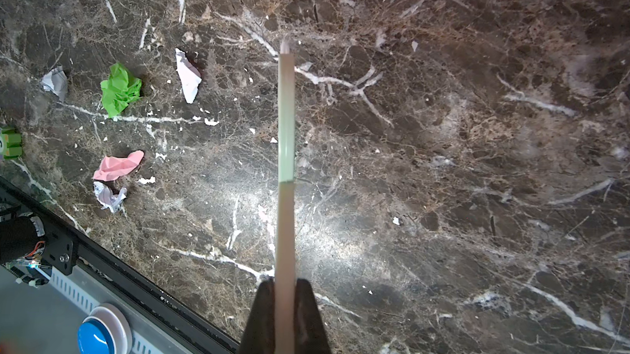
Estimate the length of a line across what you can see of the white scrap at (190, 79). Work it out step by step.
Actual span ≈ 5.6 cm
Edges: (182, 51), (195, 97)
Span in the image = √((195 − 182)² + (97 − 51)²) = 48 px
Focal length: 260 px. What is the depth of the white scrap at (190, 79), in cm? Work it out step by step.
Depth = focal length × actual span / span in the image = 260 × 5.6 / 48 = 30.3 cm
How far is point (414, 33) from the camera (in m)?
0.237
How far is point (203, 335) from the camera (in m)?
0.360
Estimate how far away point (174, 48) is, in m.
0.331
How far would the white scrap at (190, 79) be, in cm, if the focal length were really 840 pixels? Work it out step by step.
Depth = focal length × actual span / span in the image = 840 × 5.6 / 48 = 98.0 cm
